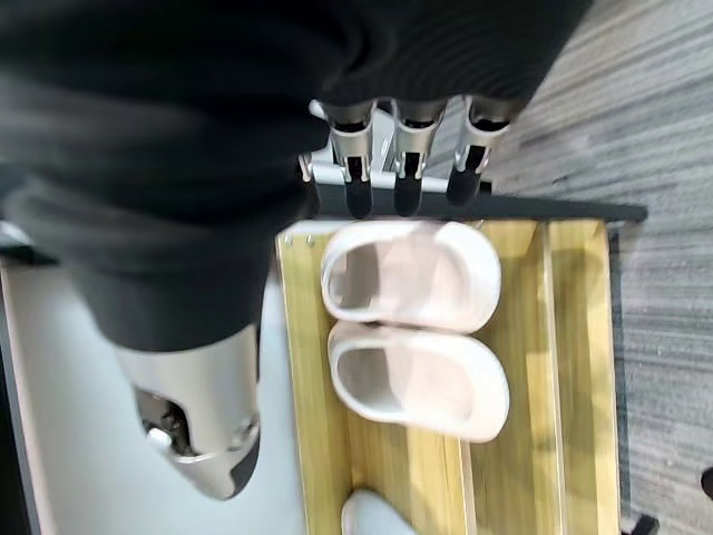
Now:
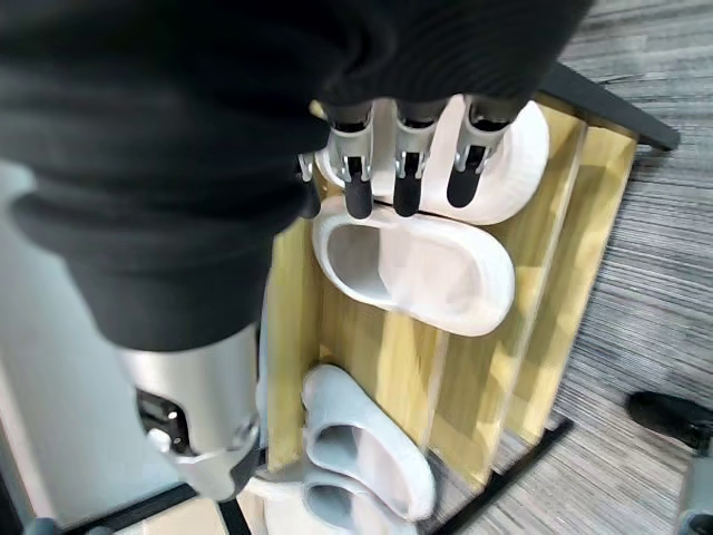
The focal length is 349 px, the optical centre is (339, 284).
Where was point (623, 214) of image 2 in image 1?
[620, 283]
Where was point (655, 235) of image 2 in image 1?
[658, 298]
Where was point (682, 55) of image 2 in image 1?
[621, 142]
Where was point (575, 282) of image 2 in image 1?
[597, 357]
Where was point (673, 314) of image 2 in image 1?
[708, 374]
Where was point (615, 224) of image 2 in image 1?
[615, 294]
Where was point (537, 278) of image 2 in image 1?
[547, 361]
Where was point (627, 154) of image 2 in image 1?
[600, 233]
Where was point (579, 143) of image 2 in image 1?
[544, 238]
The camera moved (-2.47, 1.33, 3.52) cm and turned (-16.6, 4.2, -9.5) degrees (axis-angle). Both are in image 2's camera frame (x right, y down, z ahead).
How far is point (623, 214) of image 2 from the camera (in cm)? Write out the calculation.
In image 1: (620, 283)
Lens distortion: small
Without the rotation = (620, 283) rotated by (16.6, -4.2, 9.5) degrees = (591, 226)
Disparity in x = 591 - 623 = -32 px
Pixels from centre = 591 - 339 = 252 px
Depth = (focal length * move right - pixels from centre * move ahead) / disparity = (349 * (-2.47) - 252 * 3.52) / (-32) = (-862.03 - 887.04) / (-32) = -1749.07 / (-32) = 54.7 cm
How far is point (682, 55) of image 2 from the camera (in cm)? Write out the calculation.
In image 1: (621, 142)
Lens distortion: too large to triangulate
Estimated depth ≈ 45.4 cm
